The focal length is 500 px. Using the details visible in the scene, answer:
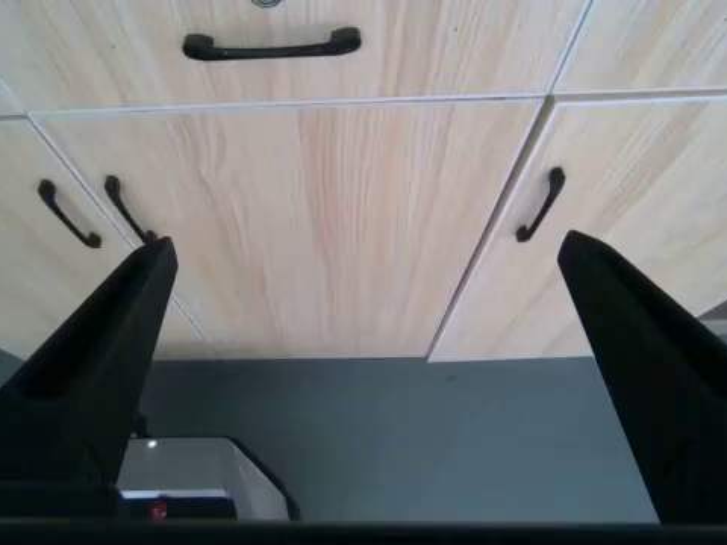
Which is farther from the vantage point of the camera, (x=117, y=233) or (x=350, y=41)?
(x=117, y=233)

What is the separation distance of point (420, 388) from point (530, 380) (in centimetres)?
25.2

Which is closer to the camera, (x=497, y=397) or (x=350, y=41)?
(x=350, y=41)

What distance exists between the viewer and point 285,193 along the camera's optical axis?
540mm

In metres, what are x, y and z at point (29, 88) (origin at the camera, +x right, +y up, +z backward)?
(-0.274, 0.151, -0.385)

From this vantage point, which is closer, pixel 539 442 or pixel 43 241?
pixel 43 241

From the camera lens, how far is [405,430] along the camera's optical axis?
1.066 meters

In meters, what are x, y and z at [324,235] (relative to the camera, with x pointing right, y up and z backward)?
(-0.050, 0.047, -0.625)

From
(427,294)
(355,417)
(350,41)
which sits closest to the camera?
(350,41)

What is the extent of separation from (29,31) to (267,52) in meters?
0.172

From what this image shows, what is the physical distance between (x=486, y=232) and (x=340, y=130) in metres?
0.258

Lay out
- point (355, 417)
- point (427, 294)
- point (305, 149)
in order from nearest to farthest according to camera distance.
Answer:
point (305, 149) < point (427, 294) < point (355, 417)

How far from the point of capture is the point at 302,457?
1.024 metres

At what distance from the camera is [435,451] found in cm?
105.4

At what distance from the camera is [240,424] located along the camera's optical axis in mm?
1044

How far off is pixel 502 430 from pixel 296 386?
0.456 metres

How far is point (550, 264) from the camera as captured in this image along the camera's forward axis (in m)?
0.727

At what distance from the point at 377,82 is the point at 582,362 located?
3.178 ft

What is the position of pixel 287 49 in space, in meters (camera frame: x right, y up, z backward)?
(-0.056, 0.163, -0.357)

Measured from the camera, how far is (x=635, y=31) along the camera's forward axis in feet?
1.270

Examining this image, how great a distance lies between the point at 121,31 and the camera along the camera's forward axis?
1.135 feet

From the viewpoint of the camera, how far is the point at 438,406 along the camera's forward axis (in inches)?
43.09

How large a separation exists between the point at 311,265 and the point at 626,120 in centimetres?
41.0
